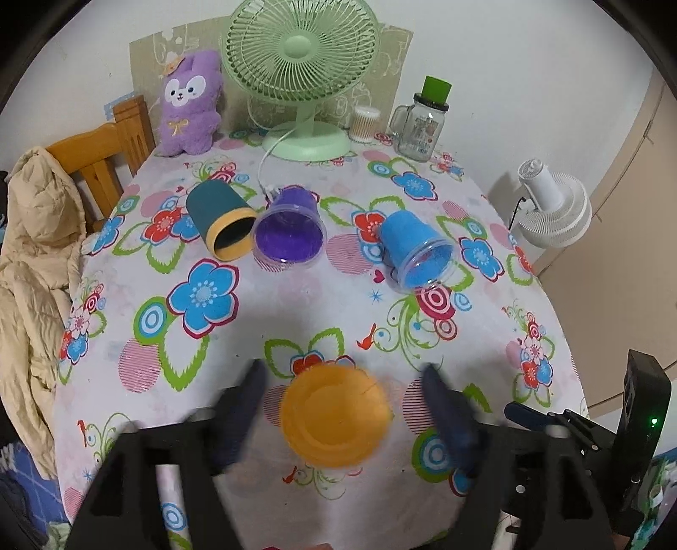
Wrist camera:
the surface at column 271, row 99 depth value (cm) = 30.5
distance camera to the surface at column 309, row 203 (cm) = 27.0
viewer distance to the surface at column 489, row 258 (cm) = 35.4
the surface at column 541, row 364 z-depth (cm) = 26.7
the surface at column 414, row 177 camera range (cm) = 44.0
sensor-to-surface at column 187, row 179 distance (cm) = 35.6
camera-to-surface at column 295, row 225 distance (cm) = 32.2
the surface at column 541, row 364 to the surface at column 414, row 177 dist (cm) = 38.4
